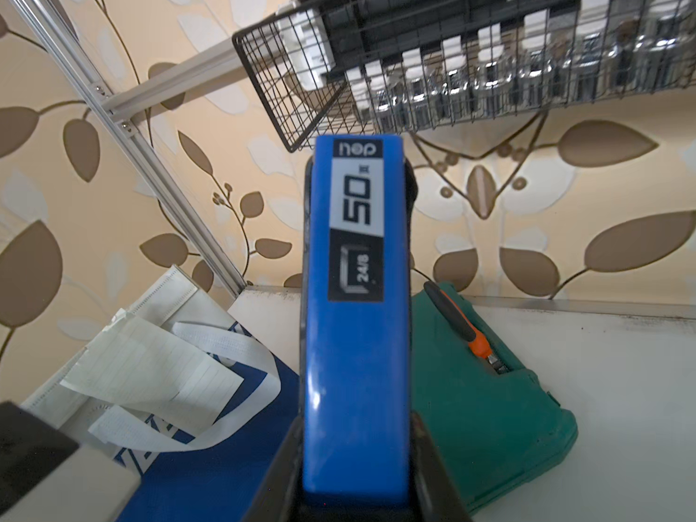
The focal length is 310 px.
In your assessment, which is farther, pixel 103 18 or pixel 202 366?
pixel 103 18

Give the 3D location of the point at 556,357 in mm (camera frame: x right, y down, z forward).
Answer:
(265, 114, 401)

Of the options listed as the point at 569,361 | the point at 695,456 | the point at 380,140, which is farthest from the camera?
the point at 569,361

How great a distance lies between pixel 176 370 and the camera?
0.33 metres

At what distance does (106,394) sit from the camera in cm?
28.2

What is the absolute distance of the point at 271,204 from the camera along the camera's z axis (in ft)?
1.89

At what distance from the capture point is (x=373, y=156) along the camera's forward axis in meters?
0.08

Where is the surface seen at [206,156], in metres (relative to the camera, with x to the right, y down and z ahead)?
(-0.255, -0.176, 0.564)

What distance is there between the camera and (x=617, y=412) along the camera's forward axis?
33.7 centimetres

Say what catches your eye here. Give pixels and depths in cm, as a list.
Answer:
- orange-and-black handle [478,342]: 38.2 cm
- dark green case [489,418]: 32.4 cm

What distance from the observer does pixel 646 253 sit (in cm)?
38.2

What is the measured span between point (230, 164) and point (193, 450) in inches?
16.21

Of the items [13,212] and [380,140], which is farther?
[13,212]

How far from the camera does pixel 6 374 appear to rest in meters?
0.47

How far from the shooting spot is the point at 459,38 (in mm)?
191

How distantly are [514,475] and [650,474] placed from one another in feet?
0.41

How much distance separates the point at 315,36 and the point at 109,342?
0.29 m

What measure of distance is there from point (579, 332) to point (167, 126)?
0.71 metres
